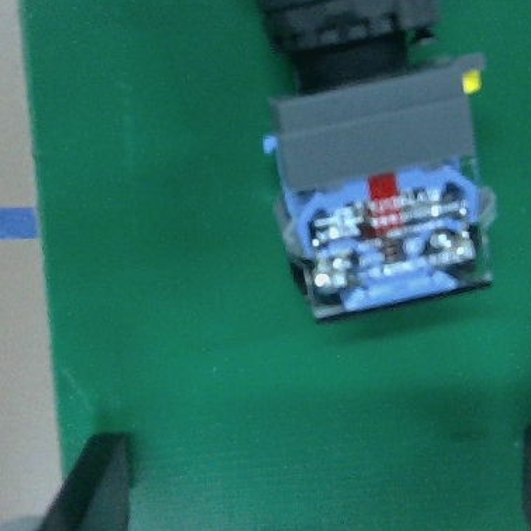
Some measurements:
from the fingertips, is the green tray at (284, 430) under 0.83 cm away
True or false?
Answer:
False.
